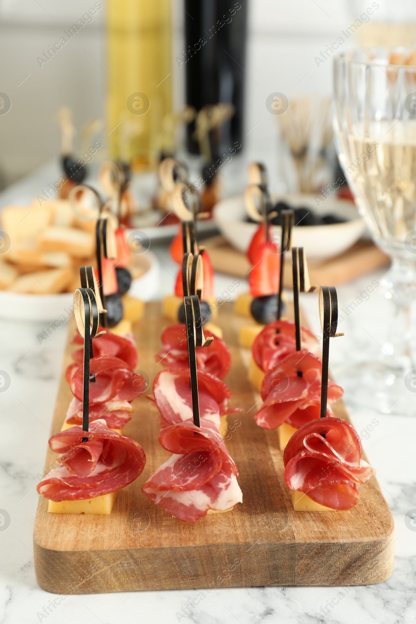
**Question:** Verify: the surface at column 119, row 521 has smaller depth from the camera than the white bowl at column 301, row 233. Write 1 for yes and 0 for no.
**Answer:** 1

**Question:** What's the depth of the yellow cheese cube at column 85, row 505 in this frame?
**Answer:** roughly 38.6 cm

**Question:** Farther one, the black curled skewer at column 87, row 332 or the surface at column 15, row 298?
**Answer:** the surface at column 15, row 298

**Question:** Estimate the camera's range to the cured meat slice at column 91, row 463.
**Answer:** roughly 38.7 cm

**Question:** Estimate depth: the decorative cocktail pick at column 193, row 320.
**Answer:** roughly 38.7 cm

**Question:** Please tell me the depth of the surface at column 202, row 535 as seen from the camera.
**Answer:** roughly 37.5 cm

**Question:** Tell me how far into the scene the surface at column 397, row 101 sits, measured from the camera.
**Answer:** roughly 46.6 cm

